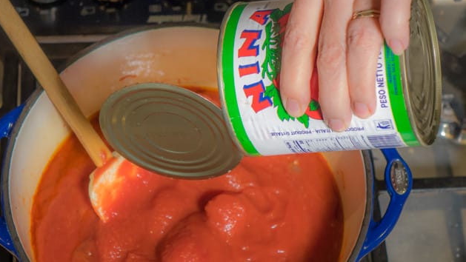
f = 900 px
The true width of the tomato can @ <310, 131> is 9.3 cm.
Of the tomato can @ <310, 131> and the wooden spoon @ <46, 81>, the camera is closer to the tomato can.
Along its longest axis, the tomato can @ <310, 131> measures 13.4 cm.
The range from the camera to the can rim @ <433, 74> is 54.4 cm.
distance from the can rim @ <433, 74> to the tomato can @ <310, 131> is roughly 8.2 cm
